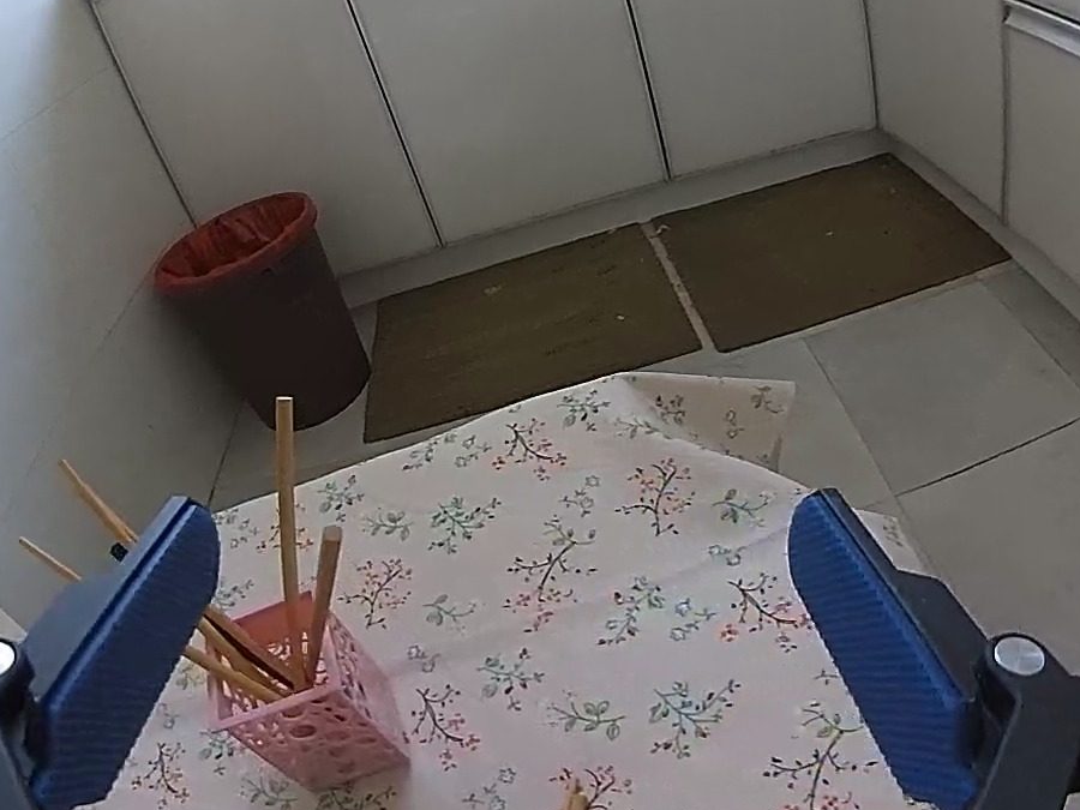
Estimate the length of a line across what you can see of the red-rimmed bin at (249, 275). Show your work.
Real size: about 21.4 cm
Edge pixels: (203, 340), (339, 292)
Apparent size = sqrt((339 - 203)^2 + (340 - 292)^2) = 144 px
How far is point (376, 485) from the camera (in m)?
0.557
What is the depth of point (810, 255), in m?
1.085
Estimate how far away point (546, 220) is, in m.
1.273
